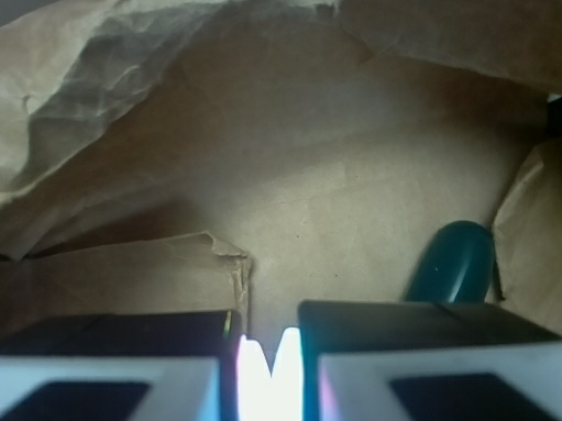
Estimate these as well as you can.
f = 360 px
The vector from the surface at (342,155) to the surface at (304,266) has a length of 5.0 centimetres.
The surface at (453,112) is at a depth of 15.7 centimetres.
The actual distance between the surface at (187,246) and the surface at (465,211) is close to 11.7 centimetres.
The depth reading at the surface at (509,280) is 14.6 centimetres.
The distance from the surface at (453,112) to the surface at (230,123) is 9.6 centimetres.
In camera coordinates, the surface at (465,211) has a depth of 15.4 centimetres.
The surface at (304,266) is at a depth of 15.0 centimetres.
